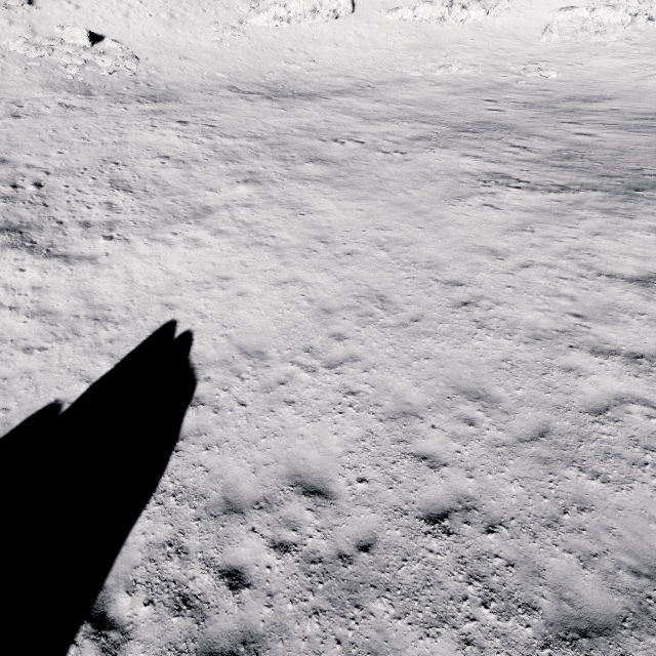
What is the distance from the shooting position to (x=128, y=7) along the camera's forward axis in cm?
3528

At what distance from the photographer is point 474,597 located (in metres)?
5.05

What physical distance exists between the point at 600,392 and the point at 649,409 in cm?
82

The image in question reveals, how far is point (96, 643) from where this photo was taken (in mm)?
5254

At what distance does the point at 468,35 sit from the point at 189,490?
50218mm

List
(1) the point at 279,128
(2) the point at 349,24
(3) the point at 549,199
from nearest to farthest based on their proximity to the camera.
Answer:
(3) the point at 549,199, (1) the point at 279,128, (2) the point at 349,24

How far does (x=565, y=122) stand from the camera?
69.8ft

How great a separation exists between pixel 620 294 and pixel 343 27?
4510 centimetres

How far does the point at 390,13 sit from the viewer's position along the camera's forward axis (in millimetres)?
38812

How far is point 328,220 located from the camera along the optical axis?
13930 mm

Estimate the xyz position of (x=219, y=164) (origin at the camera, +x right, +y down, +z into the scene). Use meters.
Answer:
(-5.86, -8.86, 17.77)

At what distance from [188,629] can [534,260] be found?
1256 cm

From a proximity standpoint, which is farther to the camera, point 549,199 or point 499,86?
point 499,86

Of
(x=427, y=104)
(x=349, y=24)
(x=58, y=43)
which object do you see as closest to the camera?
(x=427, y=104)

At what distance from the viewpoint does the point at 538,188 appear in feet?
46.1

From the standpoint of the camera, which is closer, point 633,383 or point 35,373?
point 633,383

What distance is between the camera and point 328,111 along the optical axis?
79.6 feet

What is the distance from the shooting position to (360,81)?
102ft

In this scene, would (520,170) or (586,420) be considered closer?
(586,420)

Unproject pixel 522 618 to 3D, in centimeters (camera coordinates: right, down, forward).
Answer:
(284, 424, 479)

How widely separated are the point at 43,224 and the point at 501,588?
1941 cm

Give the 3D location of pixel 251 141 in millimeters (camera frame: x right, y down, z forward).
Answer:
(-4598, -11202, 19750)

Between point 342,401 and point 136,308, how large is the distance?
7904mm
